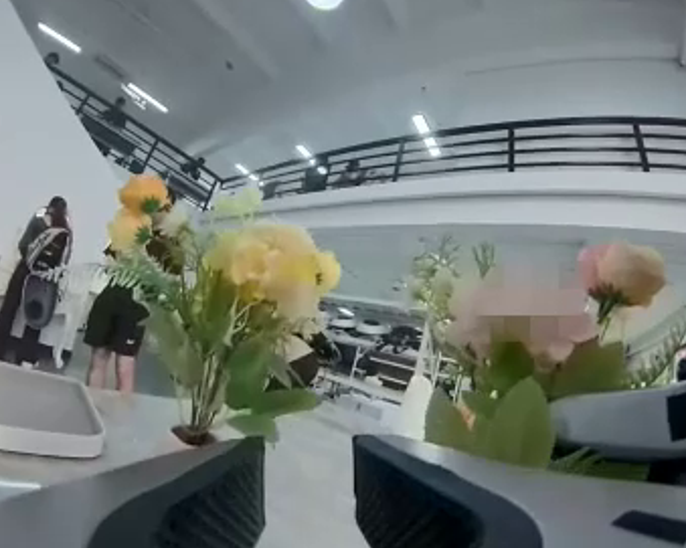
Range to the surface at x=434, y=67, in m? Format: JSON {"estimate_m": 3.848}
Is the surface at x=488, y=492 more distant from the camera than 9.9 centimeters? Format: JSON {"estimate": false}
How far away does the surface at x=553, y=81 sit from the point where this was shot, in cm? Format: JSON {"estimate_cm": 324.2}
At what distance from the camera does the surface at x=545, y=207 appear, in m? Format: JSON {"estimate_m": 2.389}
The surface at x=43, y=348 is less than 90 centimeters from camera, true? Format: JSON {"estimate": false}
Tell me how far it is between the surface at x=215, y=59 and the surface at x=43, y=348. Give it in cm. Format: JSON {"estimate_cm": 509.6}
